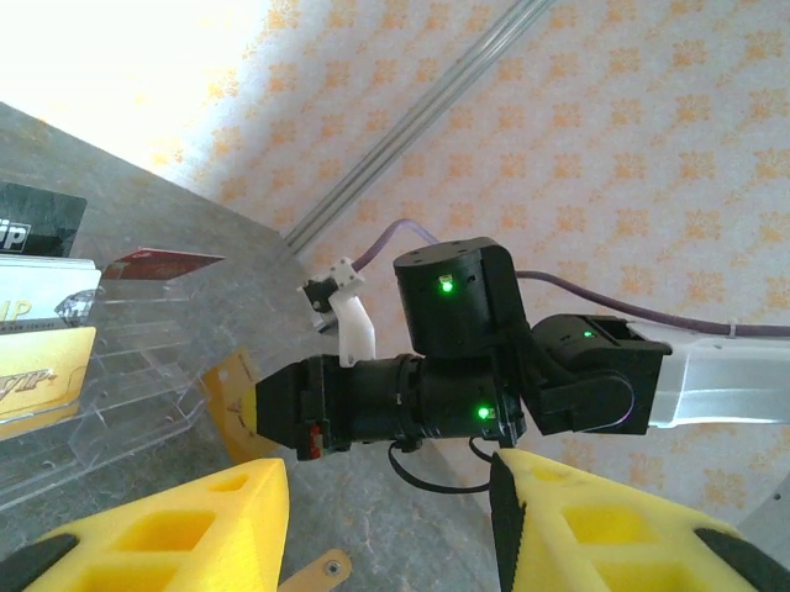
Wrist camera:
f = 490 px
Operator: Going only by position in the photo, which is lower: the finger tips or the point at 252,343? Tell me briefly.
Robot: The finger tips are lower in the photo.
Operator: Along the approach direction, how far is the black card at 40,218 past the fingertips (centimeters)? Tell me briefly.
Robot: Something like 16.6 cm.
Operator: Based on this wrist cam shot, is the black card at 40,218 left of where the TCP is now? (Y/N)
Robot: Y
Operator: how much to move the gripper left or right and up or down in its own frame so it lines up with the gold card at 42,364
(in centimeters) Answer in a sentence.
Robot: Move the gripper 17.9 cm left and 6.5 cm down.
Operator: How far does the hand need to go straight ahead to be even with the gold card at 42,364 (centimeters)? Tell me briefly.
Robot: Something like 13.3 cm.
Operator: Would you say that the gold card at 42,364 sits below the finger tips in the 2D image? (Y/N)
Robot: N.
